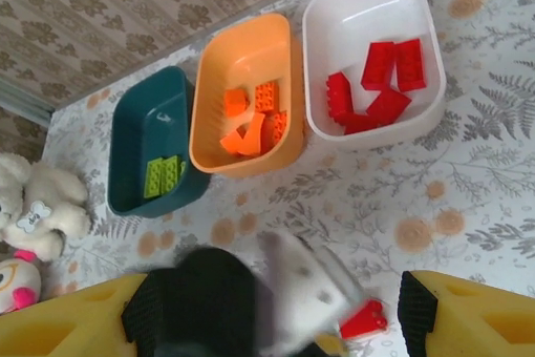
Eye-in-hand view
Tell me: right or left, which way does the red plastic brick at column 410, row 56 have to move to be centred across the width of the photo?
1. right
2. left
2
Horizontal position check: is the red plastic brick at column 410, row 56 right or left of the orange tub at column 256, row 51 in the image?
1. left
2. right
2
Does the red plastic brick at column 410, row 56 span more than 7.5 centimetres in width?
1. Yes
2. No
2
